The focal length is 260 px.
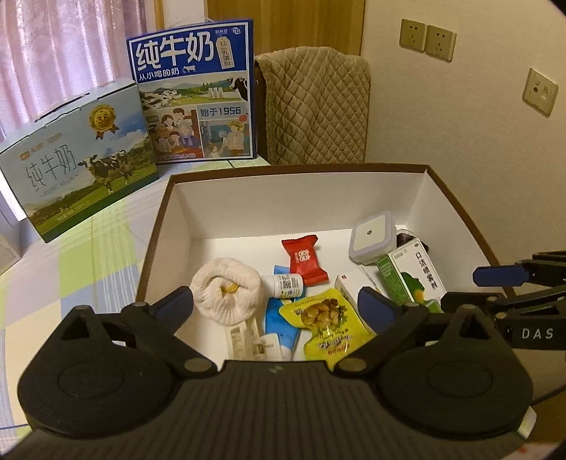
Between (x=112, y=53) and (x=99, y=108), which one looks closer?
(x=99, y=108)

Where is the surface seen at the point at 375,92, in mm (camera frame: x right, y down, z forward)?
(321, -428, 728)

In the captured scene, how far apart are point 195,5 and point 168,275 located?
0.58 meters

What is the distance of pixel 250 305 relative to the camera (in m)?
0.25

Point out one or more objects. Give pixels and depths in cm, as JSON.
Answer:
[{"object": "yellow nut pouch", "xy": [325, 318], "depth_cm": 27.3}, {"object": "rolled white cloth", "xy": [226, 295], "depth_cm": 25.0}, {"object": "checked tablecloth", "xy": [71, 269], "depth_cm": 32.7}, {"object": "red snack packet", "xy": [302, 260], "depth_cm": 32.1}]

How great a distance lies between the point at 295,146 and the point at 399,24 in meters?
0.50

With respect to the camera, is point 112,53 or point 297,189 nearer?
point 297,189

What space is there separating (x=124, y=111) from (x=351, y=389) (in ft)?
1.52

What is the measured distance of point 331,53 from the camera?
59.4cm

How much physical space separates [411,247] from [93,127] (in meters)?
0.49

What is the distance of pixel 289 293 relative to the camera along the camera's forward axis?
0.941 feet

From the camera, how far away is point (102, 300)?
0.30 meters

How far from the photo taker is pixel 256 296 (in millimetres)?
242

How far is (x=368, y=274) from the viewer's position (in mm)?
325

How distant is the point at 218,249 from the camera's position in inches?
14.32

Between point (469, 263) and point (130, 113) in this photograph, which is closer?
point (469, 263)

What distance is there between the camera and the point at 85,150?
0.34 m

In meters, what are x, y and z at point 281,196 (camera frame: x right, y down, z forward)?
(0.007, -0.037, 0.333)
